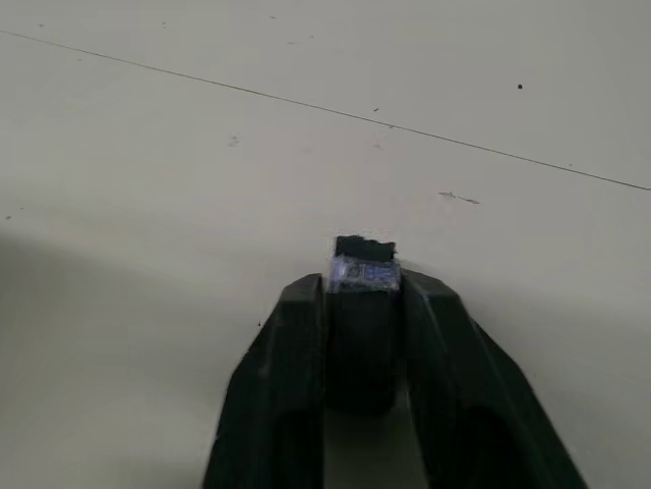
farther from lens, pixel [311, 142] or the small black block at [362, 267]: pixel [311, 142]
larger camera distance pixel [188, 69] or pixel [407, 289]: pixel [188, 69]
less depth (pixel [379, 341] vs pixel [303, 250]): pixel [379, 341]
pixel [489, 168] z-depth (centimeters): 14
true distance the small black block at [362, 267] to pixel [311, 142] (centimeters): 7
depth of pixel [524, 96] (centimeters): 16
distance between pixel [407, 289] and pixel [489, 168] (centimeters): 8
